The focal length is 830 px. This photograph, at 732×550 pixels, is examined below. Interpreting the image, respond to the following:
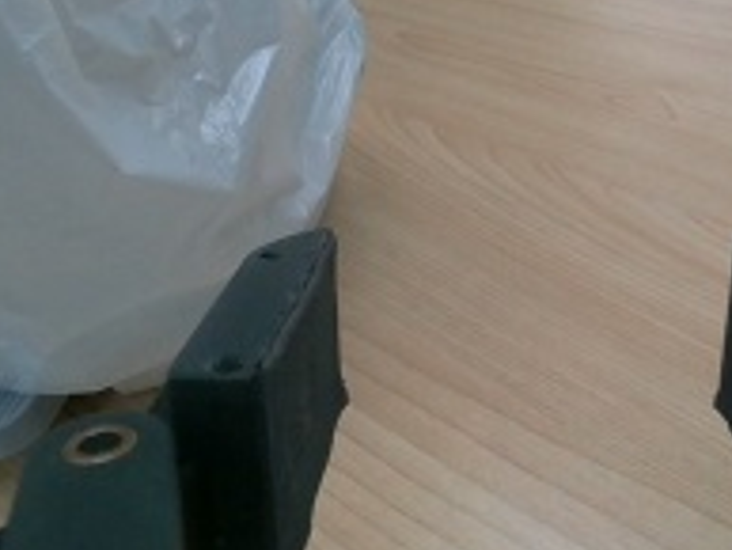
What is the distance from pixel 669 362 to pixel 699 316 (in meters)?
0.020

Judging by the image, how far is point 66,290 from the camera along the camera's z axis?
0.666 feet

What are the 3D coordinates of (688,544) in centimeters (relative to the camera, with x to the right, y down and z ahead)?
(7.9, 6.6, 19.6)

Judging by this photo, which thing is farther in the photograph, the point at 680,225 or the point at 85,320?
the point at 680,225

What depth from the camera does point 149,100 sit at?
189 millimetres

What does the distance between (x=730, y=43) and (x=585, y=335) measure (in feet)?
0.582

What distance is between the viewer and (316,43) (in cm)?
24.3

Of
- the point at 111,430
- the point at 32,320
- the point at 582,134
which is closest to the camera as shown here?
the point at 111,430

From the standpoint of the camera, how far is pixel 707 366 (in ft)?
0.754

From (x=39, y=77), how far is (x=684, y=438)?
0.578ft

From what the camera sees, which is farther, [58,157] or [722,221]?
[722,221]

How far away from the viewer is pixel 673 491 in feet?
0.676

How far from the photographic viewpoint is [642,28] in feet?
1.202

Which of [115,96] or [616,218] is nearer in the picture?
[115,96]

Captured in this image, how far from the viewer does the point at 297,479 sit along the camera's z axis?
84 millimetres

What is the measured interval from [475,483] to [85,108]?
135 millimetres

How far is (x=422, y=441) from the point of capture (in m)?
0.237

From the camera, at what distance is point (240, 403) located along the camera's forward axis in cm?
7.3

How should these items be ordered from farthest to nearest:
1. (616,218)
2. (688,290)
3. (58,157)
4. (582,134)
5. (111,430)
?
(582,134)
(616,218)
(688,290)
(58,157)
(111,430)

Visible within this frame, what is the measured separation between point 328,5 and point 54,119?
4.47 inches

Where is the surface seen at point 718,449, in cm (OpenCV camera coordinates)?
(9.4, 4.6, 21.1)

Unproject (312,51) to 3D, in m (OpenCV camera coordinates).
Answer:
(-0.015, -0.065, 0.241)

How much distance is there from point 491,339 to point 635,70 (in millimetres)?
158
